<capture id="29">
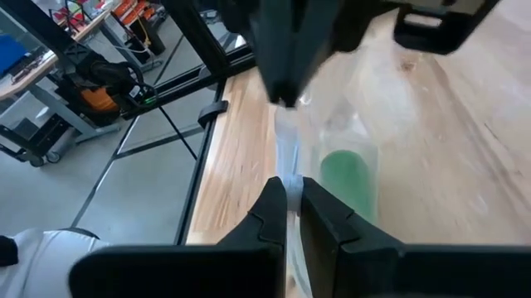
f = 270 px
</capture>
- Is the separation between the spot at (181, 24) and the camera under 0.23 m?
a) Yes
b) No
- b
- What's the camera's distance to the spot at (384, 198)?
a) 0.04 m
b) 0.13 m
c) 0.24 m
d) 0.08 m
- c
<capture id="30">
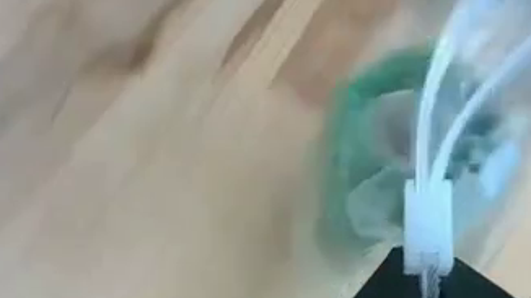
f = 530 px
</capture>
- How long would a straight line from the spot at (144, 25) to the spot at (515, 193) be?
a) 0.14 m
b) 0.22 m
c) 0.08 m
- b
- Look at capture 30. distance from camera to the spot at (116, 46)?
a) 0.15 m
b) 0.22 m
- b
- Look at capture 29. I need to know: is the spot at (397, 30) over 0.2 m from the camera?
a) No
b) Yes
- a
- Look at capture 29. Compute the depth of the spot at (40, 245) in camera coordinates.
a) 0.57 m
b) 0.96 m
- a
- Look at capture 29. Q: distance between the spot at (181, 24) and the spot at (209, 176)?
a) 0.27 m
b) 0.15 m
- a
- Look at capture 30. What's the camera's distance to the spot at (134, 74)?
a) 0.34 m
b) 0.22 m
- b
